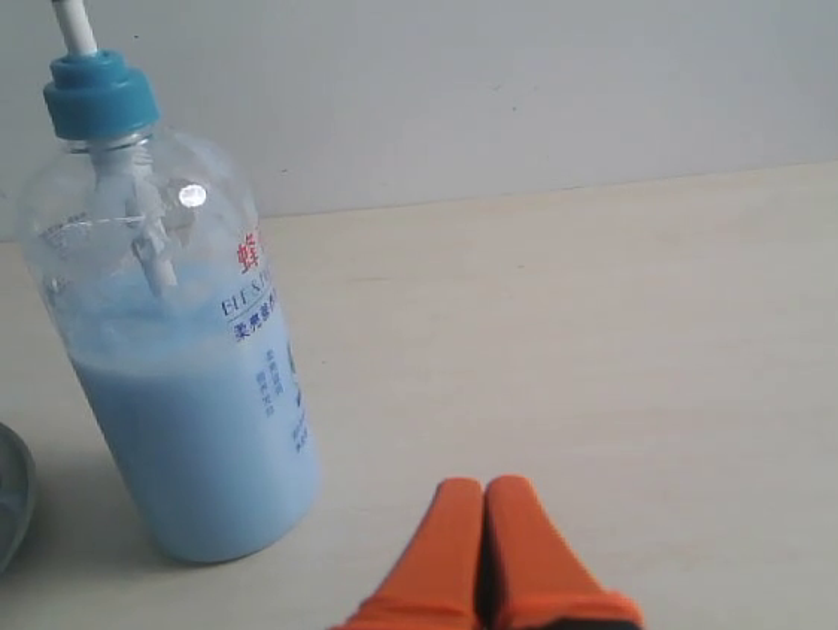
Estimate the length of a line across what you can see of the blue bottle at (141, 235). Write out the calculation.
Real span: about 22.1 cm
Endpoints: (64, 55), (272, 540)
Span in pixels = sqrt((272 - 64)^2 + (540 - 55)^2) = 528 px
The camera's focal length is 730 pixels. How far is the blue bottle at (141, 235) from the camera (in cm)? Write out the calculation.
Depth = focal length * real span / span in pixels = 730 * 22.1 / 528 = 30.6 cm
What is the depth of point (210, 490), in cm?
32.2
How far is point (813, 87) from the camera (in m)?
0.651
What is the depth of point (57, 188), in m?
0.273
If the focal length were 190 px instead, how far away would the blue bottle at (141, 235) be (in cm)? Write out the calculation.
Depth = focal length * real span / span in pixels = 190 * 22.1 / 528 = 8.0 cm
